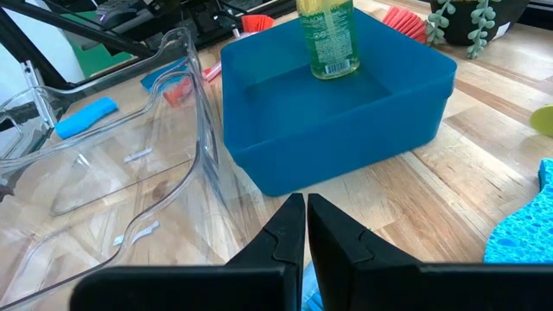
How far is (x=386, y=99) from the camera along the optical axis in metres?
0.202

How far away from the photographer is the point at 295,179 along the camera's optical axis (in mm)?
240

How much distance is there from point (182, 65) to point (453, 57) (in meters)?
0.481

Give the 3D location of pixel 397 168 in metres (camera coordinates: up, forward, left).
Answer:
(-0.011, 0.236, -0.097)

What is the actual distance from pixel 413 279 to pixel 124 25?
108.7 cm

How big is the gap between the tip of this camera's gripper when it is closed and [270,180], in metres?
0.126

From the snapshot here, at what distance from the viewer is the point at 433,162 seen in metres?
0.229

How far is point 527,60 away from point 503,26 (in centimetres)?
5.0

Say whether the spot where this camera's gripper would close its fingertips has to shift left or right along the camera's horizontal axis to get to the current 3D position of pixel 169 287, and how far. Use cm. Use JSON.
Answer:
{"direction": "left", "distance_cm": 2.5}

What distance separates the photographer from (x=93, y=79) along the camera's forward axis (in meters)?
0.667

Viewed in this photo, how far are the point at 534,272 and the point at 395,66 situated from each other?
0.289 m

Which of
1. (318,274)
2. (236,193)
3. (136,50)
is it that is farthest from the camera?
(136,50)

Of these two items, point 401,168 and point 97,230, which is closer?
point 401,168

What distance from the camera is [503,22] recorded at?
11.97 inches

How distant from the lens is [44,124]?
1.820ft

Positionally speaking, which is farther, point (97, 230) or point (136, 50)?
point (136, 50)

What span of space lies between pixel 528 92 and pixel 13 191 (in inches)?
25.23

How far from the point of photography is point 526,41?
0.314 m

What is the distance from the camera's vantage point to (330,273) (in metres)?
0.073

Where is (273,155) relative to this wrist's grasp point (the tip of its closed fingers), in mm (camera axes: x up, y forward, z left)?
(19, 104, 17)

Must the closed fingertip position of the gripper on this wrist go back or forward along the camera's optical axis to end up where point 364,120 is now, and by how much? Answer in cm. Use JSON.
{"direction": "forward", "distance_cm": 10.1}

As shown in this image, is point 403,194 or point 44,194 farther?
point 44,194

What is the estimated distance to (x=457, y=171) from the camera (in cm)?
21.7

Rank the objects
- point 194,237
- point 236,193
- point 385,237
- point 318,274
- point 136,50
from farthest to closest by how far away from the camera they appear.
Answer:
point 136,50
point 236,193
point 194,237
point 385,237
point 318,274

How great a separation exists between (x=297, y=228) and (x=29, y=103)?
2.800 ft

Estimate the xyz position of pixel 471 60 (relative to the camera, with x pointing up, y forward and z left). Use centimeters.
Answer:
(10.8, 31.6, -21.7)

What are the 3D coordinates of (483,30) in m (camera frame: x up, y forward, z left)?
(0.135, 0.299, -0.219)
